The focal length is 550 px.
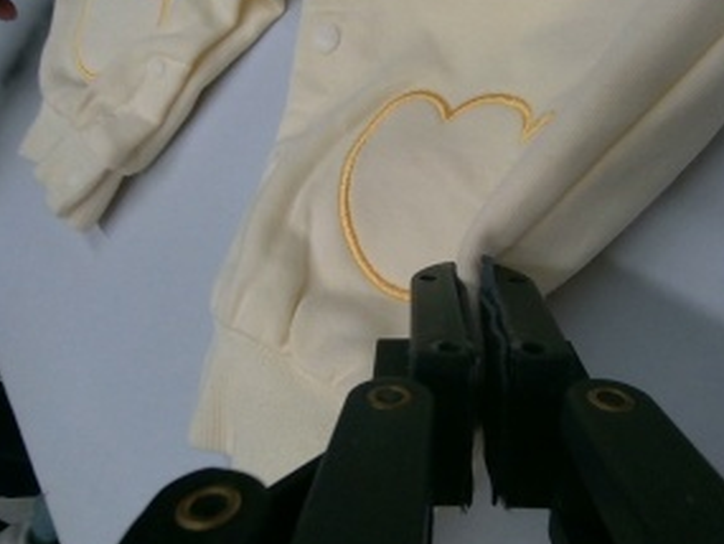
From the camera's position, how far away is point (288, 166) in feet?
0.534

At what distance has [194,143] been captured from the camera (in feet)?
0.748

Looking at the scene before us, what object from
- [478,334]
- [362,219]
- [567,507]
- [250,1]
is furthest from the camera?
[250,1]

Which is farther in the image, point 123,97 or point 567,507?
point 123,97

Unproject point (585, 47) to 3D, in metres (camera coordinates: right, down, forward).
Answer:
(0.042, -0.043, 0.100)

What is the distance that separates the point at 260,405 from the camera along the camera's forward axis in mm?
136

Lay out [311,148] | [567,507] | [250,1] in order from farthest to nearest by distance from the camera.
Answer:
[250,1], [311,148], [567,507]

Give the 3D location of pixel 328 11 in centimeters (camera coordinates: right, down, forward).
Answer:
(-1.0, -8.3, 17.7)

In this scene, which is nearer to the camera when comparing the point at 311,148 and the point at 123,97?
the point at 311,148

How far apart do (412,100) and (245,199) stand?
82 mm

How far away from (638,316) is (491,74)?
0.061 meters

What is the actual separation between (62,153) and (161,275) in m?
0.082

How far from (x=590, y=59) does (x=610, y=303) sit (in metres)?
0.049

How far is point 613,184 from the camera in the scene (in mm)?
89

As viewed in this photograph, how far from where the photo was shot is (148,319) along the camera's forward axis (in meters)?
0.213

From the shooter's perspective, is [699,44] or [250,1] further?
[250,1]

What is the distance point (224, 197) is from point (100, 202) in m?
0.073

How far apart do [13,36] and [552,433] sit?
46.4 centimetres

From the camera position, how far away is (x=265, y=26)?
218mm

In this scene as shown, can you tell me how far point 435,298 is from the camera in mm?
89

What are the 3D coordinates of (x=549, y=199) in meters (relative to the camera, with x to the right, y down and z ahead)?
(0.032, -0.012, 0.091)

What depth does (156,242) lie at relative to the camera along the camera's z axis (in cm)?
22.4

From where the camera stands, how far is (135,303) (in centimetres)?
22.1
